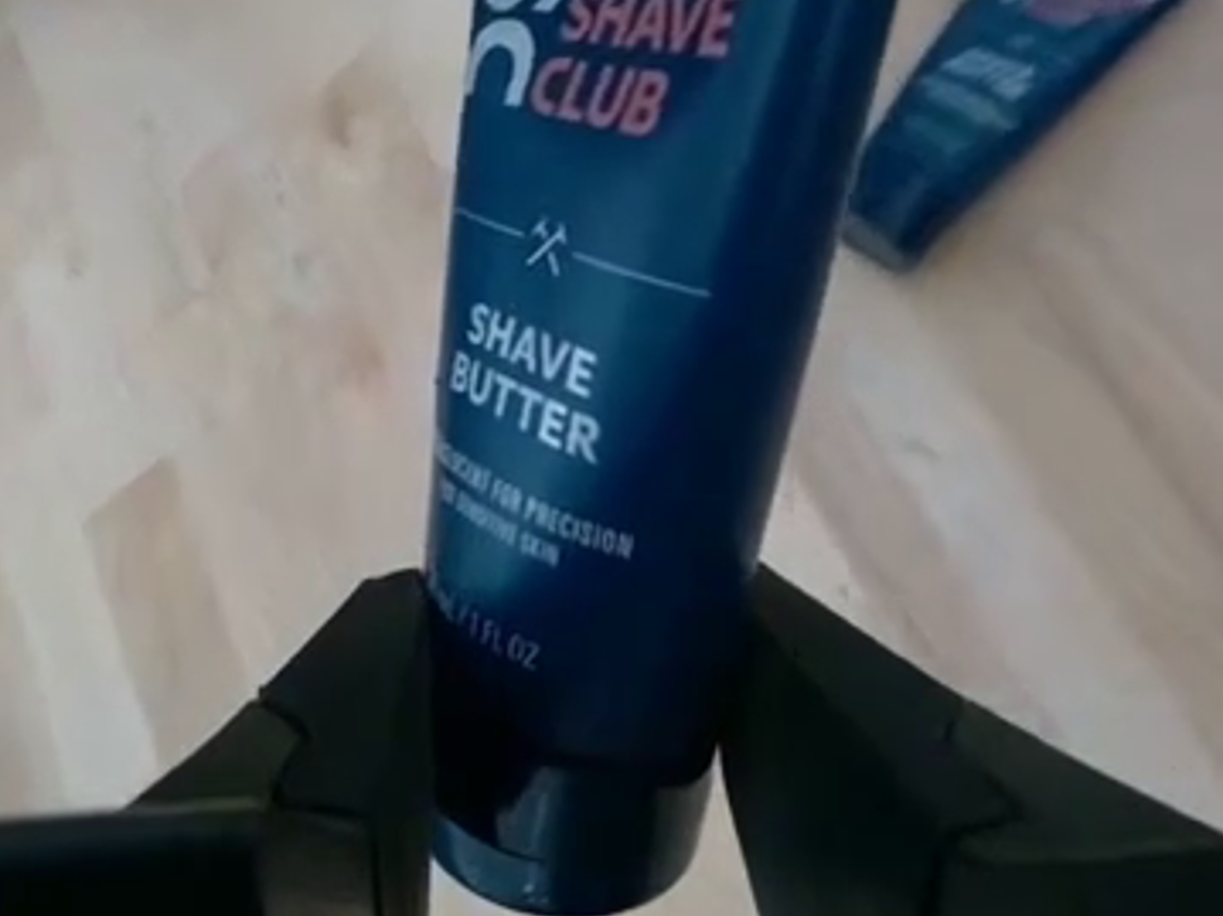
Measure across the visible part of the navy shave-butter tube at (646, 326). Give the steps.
Real size: about 2.9 cm
Edge pixels: (449, 278), (803, 365)
Size in the image = sqrt((803 - 449)^2 + (365 - 278)^2) = 365 px
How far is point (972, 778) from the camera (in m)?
0.07
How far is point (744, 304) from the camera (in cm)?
8.0
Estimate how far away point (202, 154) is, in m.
0.40
